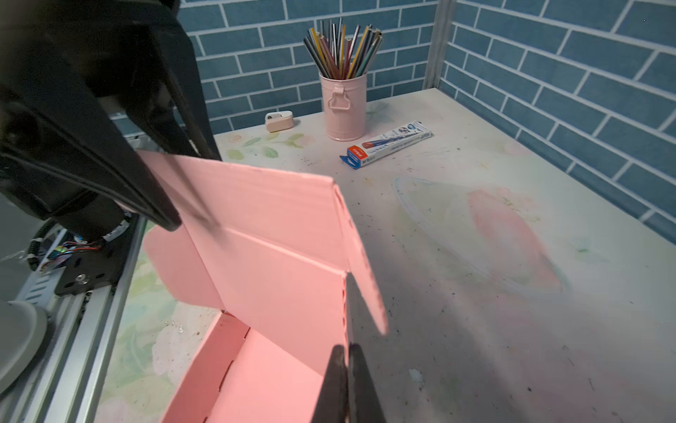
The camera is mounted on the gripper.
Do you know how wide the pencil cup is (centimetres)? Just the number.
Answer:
8.6
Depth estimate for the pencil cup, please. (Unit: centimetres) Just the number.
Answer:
44.9
